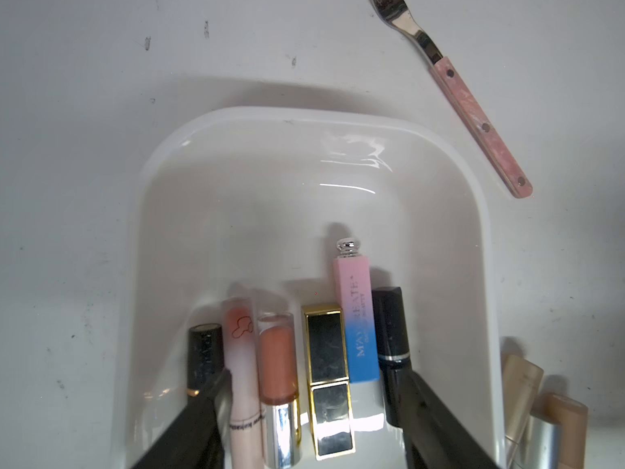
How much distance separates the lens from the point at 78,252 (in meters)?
0.168

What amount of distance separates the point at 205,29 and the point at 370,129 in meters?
0.146

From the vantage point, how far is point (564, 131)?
218 mm

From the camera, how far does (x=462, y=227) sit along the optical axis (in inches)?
5.53

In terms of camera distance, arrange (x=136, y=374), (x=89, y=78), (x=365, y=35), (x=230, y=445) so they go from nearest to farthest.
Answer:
(x=136, y=374) → (x=230, y=445) → (x=89, y=78) → (x=365, y=35)

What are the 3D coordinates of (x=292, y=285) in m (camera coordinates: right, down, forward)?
(-0.013, 0.031, 0.179)

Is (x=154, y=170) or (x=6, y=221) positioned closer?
(x=154, y=170)

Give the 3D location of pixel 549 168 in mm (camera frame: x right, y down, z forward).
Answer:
(188, -49, 213)

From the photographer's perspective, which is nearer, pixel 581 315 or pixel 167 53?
pixel 167 53

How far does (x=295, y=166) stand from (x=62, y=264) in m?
0.151

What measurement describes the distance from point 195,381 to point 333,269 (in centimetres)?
9.8

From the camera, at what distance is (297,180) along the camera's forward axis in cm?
18.1

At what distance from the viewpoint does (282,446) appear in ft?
0.505

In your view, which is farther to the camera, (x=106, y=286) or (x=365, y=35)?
(x=365, y=35)

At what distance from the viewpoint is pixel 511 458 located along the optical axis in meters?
0.174

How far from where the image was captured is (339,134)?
0.443 ft

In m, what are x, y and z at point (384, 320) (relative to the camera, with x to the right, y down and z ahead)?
(0.044, 0.049, 0.168)

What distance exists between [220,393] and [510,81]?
0.917 ft

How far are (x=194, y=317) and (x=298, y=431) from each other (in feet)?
0.285

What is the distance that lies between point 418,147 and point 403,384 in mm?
102

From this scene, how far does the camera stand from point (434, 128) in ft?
0.668

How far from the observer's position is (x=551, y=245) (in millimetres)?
208

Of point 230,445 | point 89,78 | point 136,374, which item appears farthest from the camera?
point 89,78
